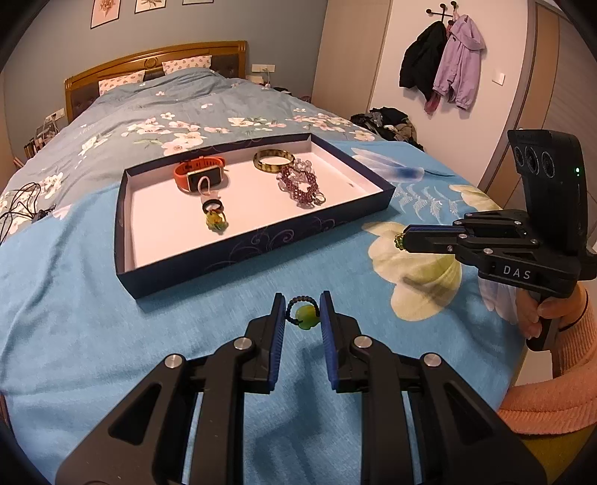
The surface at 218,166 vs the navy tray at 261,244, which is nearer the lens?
The navy tray at 261,244.
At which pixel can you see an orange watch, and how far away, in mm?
200,175, 241 millimetres
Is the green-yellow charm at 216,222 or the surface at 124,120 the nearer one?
The green-yellow charm at 216,222.
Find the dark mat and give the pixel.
Not in view.
